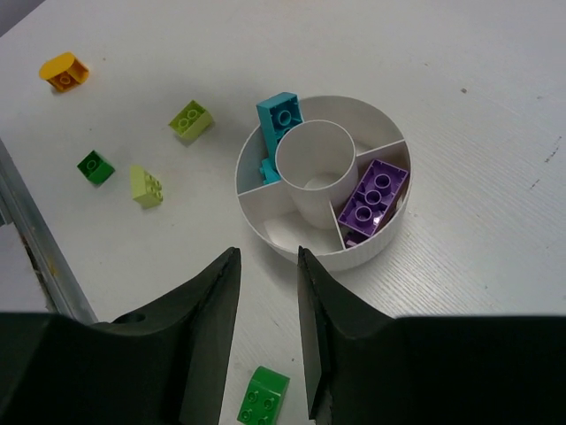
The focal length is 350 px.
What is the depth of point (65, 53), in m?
0.531
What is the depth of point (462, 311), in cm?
31.1
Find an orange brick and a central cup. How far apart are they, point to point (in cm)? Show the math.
Orange brick: at (65, 72), depth ≈ 52.4 cm
Central cup: at (314, 169), depth ≈ 33.5 cm
Gap in the image plane ≈ 40.4 cm
Depth gap = 52.4 − 33.5 = 18.9 cm
Distance = √(gap in the image plane² + depth gap²) = √(40.4² + 18.9²) = 44.6 cm
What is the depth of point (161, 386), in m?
0.059
